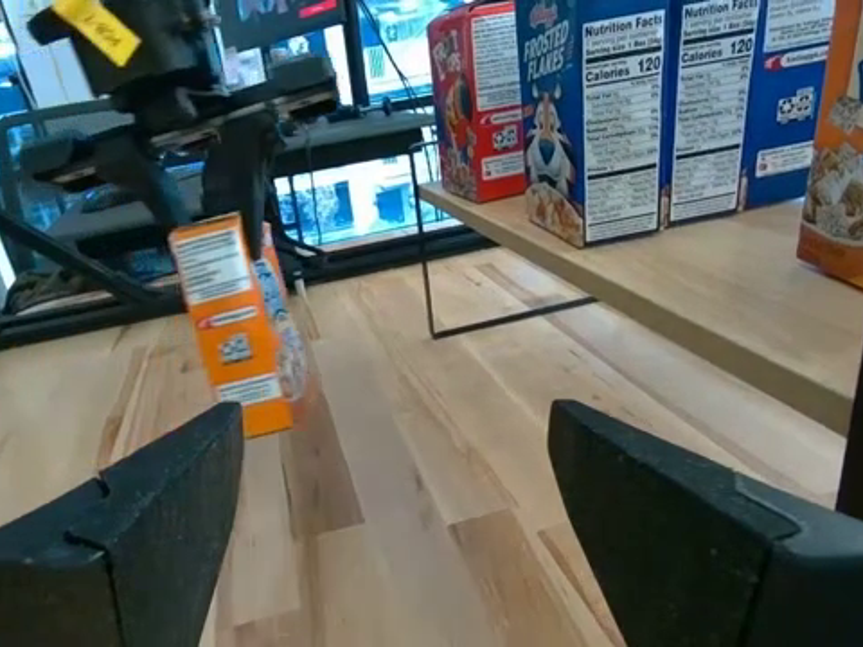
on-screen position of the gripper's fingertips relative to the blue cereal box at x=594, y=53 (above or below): Below.
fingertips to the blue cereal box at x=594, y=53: 4 in to the right / 3 in up / 7 in forward.
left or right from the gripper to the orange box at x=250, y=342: Left.
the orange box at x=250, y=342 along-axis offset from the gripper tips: 8 in.
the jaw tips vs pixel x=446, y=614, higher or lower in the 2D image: Higher.
